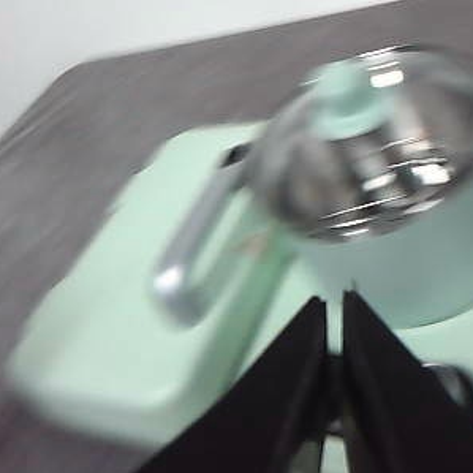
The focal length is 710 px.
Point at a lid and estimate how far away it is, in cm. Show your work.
Position in the image: (386, 127)
Edge pixels: (290, 225), (458, 57)
Size in pixels = √((458 - 290)² + (225 - 57)²) = 238 px
Real size ≈ 14.2 cm
Depth = focal length × real size / size in pixels = 710 × 14.2 / 238 = 42.4 cm
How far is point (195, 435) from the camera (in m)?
0.079
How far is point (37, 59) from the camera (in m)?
1.142
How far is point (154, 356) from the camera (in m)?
0.429
